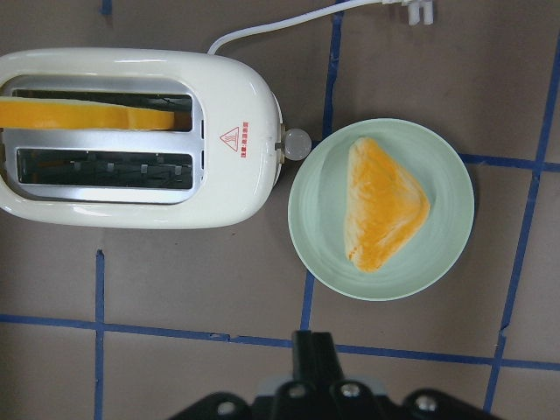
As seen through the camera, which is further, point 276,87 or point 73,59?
point 276,87

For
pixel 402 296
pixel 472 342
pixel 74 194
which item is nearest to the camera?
pixel 74 194

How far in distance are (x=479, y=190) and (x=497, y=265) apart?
92 mm

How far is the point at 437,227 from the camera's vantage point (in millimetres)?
452

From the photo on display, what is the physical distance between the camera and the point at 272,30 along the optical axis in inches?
16.48

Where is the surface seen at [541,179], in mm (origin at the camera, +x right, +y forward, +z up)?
(285, 448, 31)

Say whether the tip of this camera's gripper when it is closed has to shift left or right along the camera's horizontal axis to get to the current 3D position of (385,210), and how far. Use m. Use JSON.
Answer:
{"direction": "right", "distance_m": 0.090}

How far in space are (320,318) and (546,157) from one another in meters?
0.310

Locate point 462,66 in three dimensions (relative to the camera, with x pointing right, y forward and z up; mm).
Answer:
(188, 428, 150)

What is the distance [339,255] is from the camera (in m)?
0.459

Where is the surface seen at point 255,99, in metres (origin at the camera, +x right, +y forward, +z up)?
(-0.021, 0.287, 0.077)

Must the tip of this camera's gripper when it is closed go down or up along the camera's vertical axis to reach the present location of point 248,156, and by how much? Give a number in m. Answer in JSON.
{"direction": "up", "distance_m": 0.097}

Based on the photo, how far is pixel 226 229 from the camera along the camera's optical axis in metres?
0.462

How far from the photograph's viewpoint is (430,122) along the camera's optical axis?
17.27 inches

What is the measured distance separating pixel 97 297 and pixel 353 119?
36.1 centimetres

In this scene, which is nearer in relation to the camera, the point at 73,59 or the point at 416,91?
the point at 73,59

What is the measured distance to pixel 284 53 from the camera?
0.427 m

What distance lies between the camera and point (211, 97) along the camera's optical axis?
28.5 centimetres

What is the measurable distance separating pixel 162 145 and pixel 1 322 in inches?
14.50

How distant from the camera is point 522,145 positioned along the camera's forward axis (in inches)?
17.40

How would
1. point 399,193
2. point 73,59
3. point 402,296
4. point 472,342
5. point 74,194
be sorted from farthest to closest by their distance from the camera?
point 472,342 → point 402,296 → point 399,193 → point 74,194 → point 73,59

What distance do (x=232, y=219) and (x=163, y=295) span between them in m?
0.224

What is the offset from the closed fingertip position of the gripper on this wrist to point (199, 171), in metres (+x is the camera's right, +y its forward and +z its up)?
(-0.074, 0.138, 0.086)

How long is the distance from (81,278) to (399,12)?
46.2 centimetres

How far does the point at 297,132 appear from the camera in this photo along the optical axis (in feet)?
1.023

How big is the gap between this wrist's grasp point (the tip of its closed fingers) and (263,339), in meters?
0.343

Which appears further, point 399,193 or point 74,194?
point 399,193
